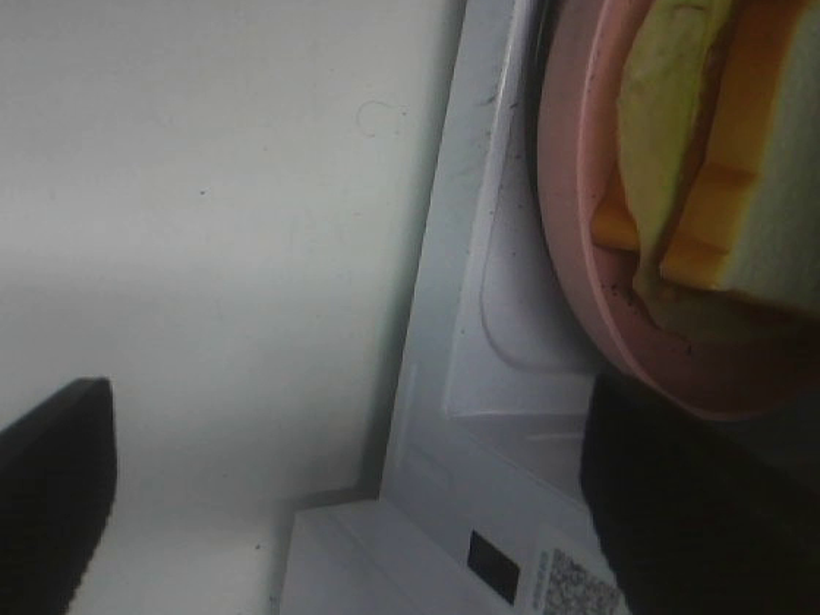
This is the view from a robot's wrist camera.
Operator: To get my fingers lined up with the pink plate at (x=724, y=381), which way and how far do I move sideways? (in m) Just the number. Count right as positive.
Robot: 0.138
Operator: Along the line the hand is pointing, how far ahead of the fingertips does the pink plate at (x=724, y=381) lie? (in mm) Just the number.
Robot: 128
